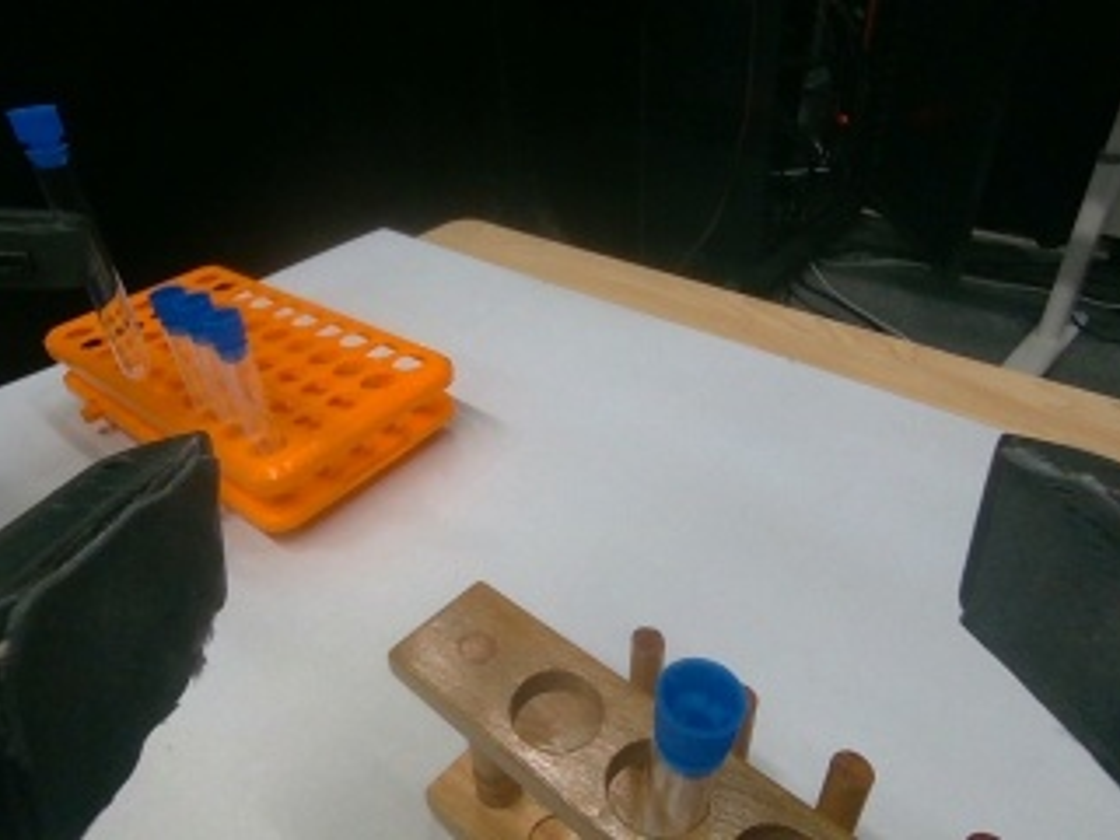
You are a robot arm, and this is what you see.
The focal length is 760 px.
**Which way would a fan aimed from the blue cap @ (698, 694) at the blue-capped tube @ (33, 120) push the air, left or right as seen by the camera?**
left

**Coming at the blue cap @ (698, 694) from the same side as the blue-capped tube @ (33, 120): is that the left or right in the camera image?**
left

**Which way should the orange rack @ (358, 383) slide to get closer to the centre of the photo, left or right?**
right

